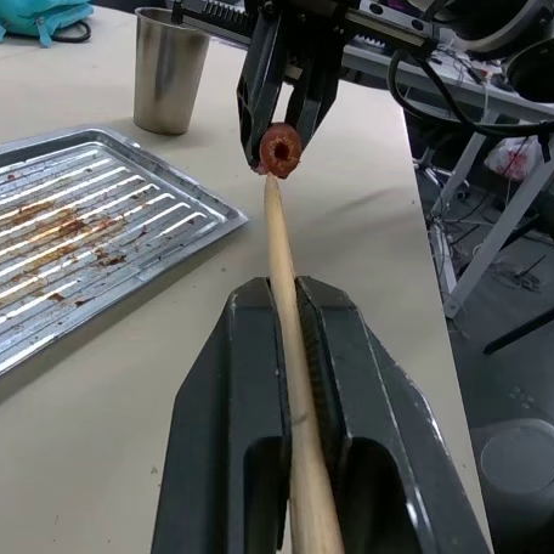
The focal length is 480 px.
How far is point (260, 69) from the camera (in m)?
0.23
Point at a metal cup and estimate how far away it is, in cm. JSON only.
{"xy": [165, 71], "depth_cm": 37.8}
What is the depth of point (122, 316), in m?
0.21
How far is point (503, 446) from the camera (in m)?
0.37
